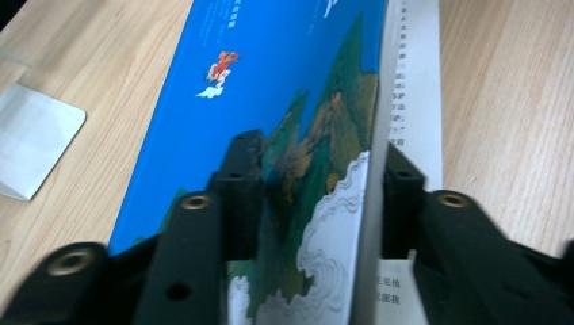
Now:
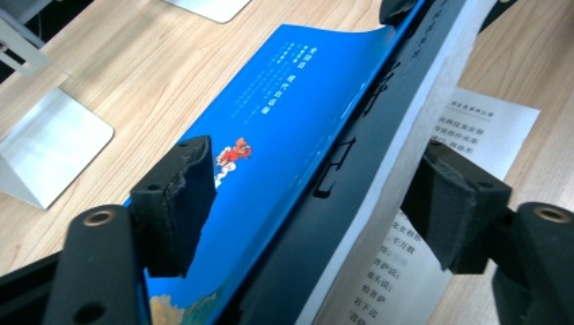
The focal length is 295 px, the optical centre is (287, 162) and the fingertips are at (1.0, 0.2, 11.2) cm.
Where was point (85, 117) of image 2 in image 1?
[51, 106]
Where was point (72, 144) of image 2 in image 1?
[44, 134]
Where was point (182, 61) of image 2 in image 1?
[143, 34]
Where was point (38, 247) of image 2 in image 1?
[29, 237]
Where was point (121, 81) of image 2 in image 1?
[83, 65]
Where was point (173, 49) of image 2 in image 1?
[132, 24]
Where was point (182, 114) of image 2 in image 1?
[153, 83]
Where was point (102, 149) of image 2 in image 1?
[77, 132]
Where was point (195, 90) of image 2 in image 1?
[162, 58]
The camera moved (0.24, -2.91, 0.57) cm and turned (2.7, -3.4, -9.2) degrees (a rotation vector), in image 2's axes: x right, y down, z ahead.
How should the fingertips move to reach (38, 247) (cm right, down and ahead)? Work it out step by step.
Match in image 1: (29, 237)
Lens distortion: small
Corrected for the turn = (29, 237) rotated by (-2.7, 3.4, 9.2) degrees = (47, 208)
Disparity in y = 208 - 247 = -39 px
Pixels from centre = 208 - 162 = 46 px
Depth = (focal length * move down - pixels from centre * move ahead) / disparity = (295 * (-2.91) - 46 * 0.57) / (-39) = (-858.45 - 26.22) / (-39) = -884.67 / (-39) = 22.7 cm
Right of the camera ≈ -19.4 cm
Down from the camera ≈ 6.6 cm
From the fingertips = (right, down, depth) - fingertips = (-19.4, 6.6, 22.7) - (1.0, 0.2, 11.2) = (-20.4, 6.4, 11.5) cm
Would closing now pinch that exact spot? no
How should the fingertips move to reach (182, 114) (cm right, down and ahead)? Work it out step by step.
Match in image 1: (153, 83)
Lens distortion: small
Corrected for the turn = (153, 83) rotated by (-2.7, 3.4, 9.2) degrees = (188, 81)
Disparity in y = 81 - 114 = -33 px
Pixels from centre = 81 - 162 = -81 px
Depth = (focal length * move down - pixels from centre * move ahead) / disparity = (295 * (-2.91) - (-81) * 0.57) / (-33) = (-858.45 - (-46.17)) / (-33) = -812.28 / (-33) = 24.6 cm
Right of the camera = (x - centre x) * depth / focal length = (182 - 287) * 24.6 / 295 = -8.8 cm
Down from the camera = (y - centre y) * depth / focal length = (114 - 162) * 24.6 / 295 = -4.0 cm
From the fingertips = (right, down, depth) - fingertips = (-8.8, -4.0, 24.6) - (1.0, 0.2, 11.2) = (-9.8, -4.2, 13.4) cm
Would closing now pinch that exact spot? no
